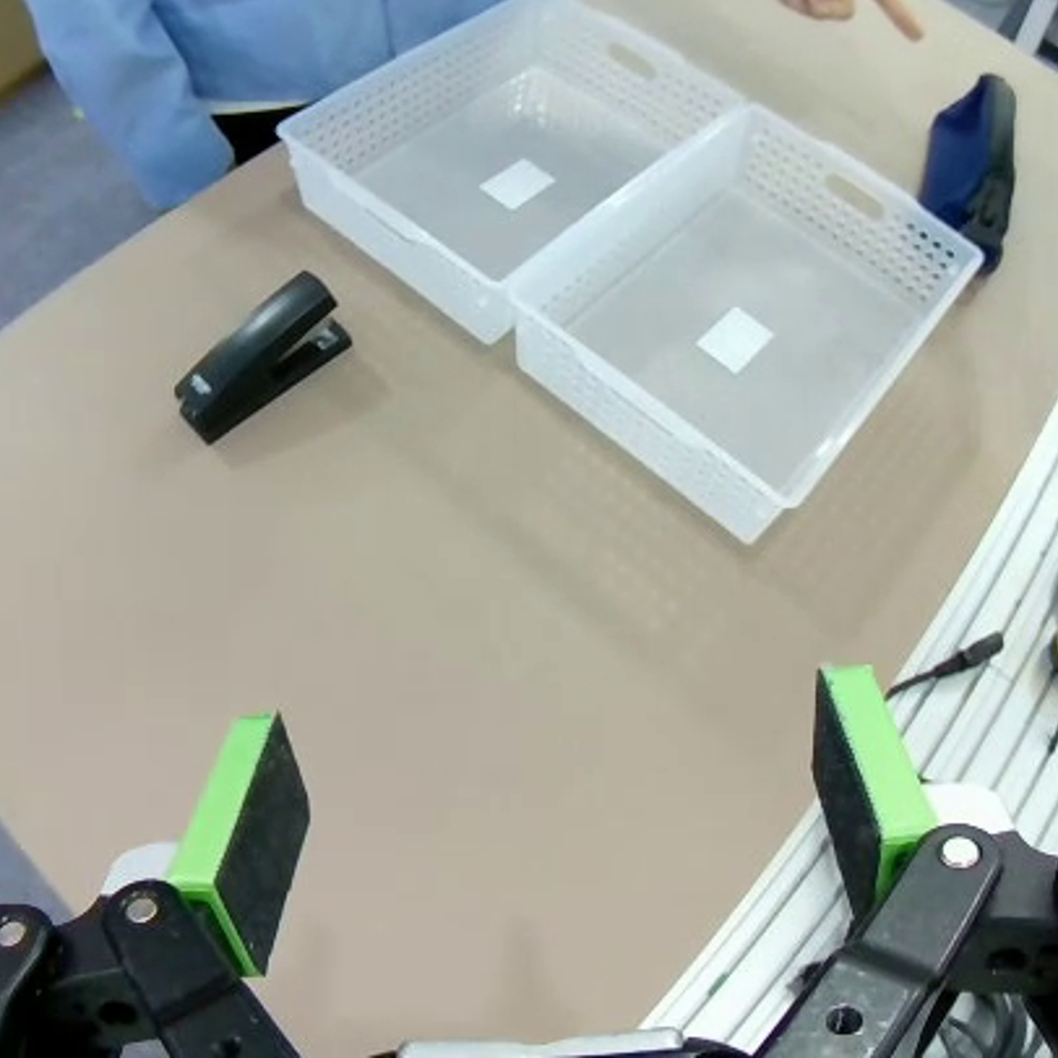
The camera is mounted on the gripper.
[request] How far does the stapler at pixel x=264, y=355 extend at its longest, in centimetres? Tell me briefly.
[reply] At full length, the stapler at pixel x=264, y=355 measures close to 11.6 centimetres.
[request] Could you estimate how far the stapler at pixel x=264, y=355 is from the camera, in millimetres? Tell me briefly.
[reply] The stapler at pixel x=264, y=355 lies at roughly 562 millimetres from the camera.
